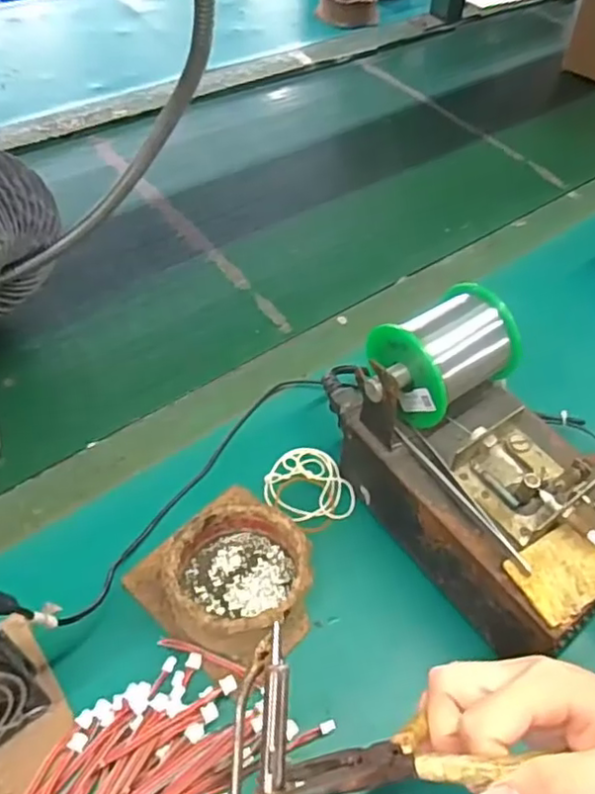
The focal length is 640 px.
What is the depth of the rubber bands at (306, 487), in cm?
46.1
